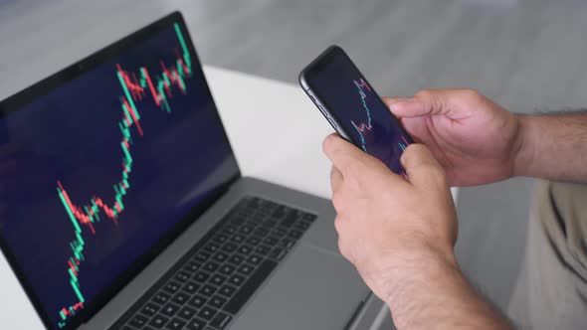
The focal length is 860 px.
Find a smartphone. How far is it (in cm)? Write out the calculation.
Location: (354, 107)
Edges: (314, 60), (406, 177)
Apparent size = sqrt((406 - 314)^2 + (177 - 60)^2) = 149 px
Real size ≈ 14.1 cm
Distance from the camera = focal length * real size / apparent size = 860 * 14.1 / 149 = 81.4 cm
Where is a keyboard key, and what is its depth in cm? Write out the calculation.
Location: (250, 286)
Edges: (228, 311), (273, 261)
Apparent size = sqrt((273 - 228)^2 + (311 - 261)^2) = 67 px
Real size ≈ 6.4 cm
Distance from the camera = focal length * real size / apparent size = 860 * 6.4 / 67 = 82.1 cm
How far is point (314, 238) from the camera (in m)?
0.872
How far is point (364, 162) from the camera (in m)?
0.743
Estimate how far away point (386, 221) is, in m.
0.722
